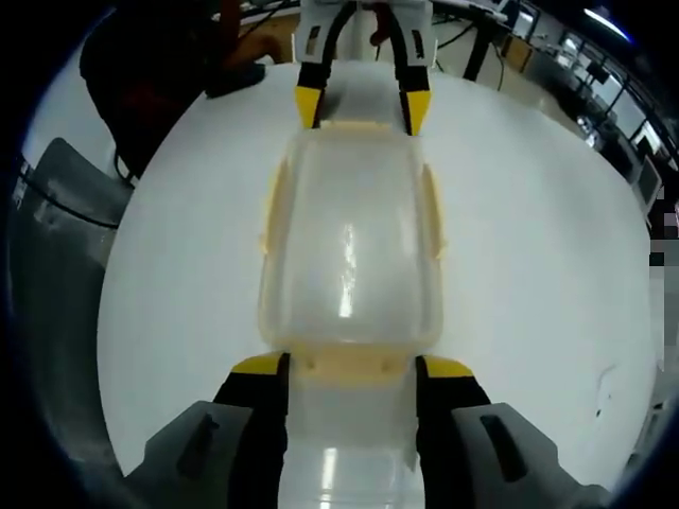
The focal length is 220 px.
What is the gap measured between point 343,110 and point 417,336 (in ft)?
0.704

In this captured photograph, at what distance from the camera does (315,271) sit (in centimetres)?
13.4

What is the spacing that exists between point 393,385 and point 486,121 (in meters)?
0.296

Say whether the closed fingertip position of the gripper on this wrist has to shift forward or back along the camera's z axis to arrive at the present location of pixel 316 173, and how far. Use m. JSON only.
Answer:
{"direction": "forward", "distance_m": 0.034}

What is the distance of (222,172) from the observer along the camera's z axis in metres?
0.168

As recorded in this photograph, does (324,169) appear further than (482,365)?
Yes

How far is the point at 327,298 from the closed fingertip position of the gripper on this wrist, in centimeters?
4.0

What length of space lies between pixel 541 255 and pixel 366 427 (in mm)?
191

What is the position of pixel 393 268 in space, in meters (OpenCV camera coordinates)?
(0.027, 0.007, 0.135)

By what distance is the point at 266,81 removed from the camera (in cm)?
23.2

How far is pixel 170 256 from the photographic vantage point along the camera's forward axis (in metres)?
0.141

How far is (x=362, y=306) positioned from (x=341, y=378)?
1.71 inches

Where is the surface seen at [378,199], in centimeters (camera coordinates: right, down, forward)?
(2.0, -4.0, 15.3)

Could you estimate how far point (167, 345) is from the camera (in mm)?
118

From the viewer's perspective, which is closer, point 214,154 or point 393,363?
point 393,363

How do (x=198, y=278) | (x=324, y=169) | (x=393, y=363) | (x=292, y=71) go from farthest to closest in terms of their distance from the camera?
(x=292, y=71) > (x=324, y=169) > (x=198, y=278) > (x=393, y=363)

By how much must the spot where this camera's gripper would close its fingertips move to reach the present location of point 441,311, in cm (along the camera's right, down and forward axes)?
(4.6, -2.2, 0.1)

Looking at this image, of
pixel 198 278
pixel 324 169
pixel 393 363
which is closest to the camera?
pixel 393 363

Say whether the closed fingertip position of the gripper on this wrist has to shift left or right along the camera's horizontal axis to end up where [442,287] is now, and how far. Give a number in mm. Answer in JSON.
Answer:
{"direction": "right", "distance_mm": 48}

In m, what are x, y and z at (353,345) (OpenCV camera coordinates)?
(0.003, 0.049, 0.120)

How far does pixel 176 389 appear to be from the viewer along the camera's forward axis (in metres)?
0.107

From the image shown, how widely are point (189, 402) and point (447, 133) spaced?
32.3 centimetres

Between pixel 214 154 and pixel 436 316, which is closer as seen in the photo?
pixel 436 316

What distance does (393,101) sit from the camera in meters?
0.204

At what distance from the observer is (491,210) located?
155mm

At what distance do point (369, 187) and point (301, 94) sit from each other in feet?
0.314

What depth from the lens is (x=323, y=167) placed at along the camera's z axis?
163 millimetres
